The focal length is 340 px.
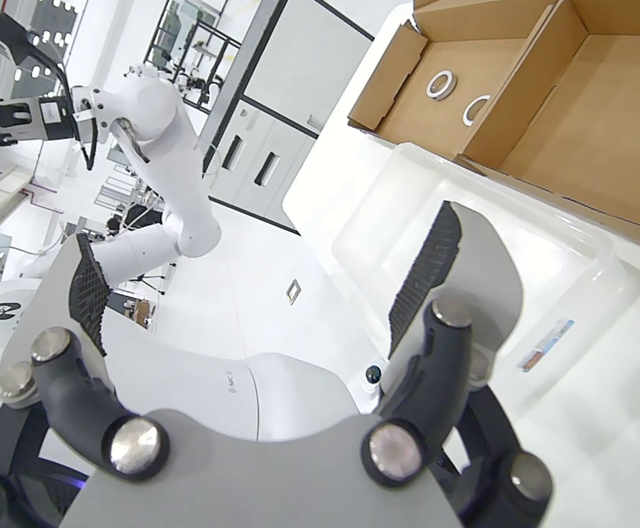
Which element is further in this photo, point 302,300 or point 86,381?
point 302,300

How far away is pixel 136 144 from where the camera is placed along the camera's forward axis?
1.472ft

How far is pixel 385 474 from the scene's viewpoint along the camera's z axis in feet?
0.192

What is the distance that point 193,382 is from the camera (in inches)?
17.95

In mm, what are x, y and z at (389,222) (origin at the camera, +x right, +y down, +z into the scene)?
(103, -64, 557)

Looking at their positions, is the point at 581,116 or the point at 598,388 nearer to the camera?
the point at 598,388

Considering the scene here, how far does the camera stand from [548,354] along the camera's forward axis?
33.2 cm

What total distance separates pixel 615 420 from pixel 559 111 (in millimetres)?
331

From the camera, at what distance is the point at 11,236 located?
4.890m

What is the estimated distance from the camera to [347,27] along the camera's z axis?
0.976 meters

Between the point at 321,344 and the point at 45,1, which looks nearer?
the point at 321,344

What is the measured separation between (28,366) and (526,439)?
425 millimetres

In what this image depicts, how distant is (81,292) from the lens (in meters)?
0.089

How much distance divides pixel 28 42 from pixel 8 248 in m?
6.492

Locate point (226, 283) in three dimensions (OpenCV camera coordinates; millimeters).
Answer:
(-975, 211, 3380)

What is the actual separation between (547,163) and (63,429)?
0.499 m

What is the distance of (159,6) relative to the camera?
430.9cm

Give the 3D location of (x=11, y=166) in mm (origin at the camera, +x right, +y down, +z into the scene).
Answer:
(-5206, -1582, 4822)

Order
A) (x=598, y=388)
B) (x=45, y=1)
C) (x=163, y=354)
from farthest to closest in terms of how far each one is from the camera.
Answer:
(x=45, y=1)
(x=163, y=354)
(x=598, y=388)

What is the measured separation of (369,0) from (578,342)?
2969mm

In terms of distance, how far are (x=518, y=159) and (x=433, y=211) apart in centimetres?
13.3

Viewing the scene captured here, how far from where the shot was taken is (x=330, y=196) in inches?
31.69

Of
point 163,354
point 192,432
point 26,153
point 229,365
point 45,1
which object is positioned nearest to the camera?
point 192,432
